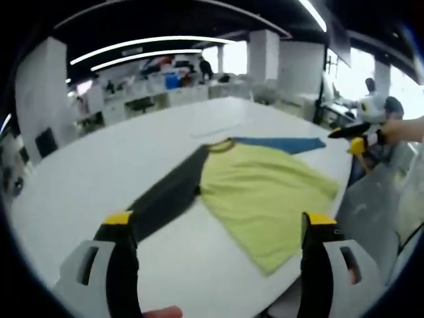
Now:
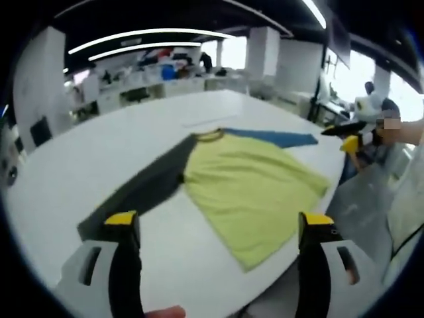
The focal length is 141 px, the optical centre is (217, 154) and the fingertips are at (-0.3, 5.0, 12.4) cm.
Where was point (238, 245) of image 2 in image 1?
[258, 251]
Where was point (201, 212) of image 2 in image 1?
[220, 223]
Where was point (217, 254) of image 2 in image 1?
[237, 261]
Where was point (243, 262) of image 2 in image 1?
[263, 267]
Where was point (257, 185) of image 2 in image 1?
[271, 193]
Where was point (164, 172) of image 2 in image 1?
[181, 184]
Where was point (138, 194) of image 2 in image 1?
[158, 206]
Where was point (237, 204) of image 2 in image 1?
[255, 213]
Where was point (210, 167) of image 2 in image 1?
[225, 178]
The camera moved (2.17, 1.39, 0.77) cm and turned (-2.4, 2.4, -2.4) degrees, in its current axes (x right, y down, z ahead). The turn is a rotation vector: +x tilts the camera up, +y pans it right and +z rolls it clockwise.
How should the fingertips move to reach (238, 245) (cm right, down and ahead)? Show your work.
In image 1: (258, 251)
Lens distortion: too large to triangulate
Depth: about 20.9 cm
Right of the camera: about 3.7 cm
Down from the camera: about 16.0 cm
From the fingertips = (right, down, depth) - fingertips = (3.7, 16.0, 20.9) - (-0.3, 5.0, 12.4) = (4.0, 11.0, 8.5) cm
If I closed now, would that point be between the fingertips? no
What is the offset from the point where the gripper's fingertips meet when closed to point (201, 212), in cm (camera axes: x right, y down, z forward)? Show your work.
In image 1: (220, 223)
Lens distortion: too large to triangulate
Depth: about 26.6 cm
Right of the camera: about -3.4 cm
Down from the camera: about 11.6 cm
From the fingertips = (right, down, depth) - fingertips = (-3.4, 11.6, 26.6) - (-0.3, 5.0, 12.4) = (-3.1, 6.6, 14.2) cm
If I closed now, would that point be between the fingertips? no
